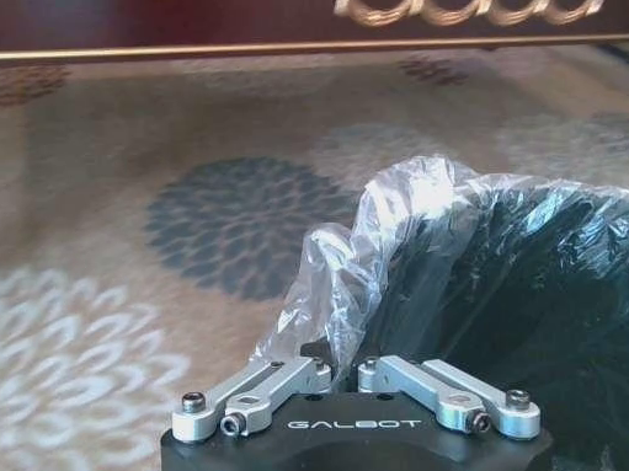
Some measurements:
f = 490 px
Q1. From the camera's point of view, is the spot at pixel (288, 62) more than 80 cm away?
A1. Yes

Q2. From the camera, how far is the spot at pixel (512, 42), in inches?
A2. I'd estimate 28.9 in.

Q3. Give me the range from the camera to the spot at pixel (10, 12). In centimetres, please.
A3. It's 45.2 cm away.

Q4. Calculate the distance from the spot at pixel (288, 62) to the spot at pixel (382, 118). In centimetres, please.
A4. Best guess: 36.4 cm.

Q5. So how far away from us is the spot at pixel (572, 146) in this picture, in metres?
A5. Close to 1.184 m.

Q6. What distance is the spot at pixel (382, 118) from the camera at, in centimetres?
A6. Estimated at 116.5 cm.

